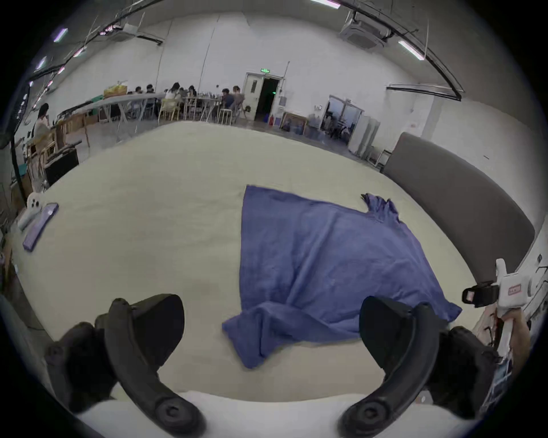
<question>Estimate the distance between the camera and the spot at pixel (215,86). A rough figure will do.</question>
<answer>197 inches</answer>
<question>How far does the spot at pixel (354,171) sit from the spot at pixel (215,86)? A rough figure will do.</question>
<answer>287 inches</answer>
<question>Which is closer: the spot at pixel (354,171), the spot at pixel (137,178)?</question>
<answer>The spot at pixel (137,178)</answer>
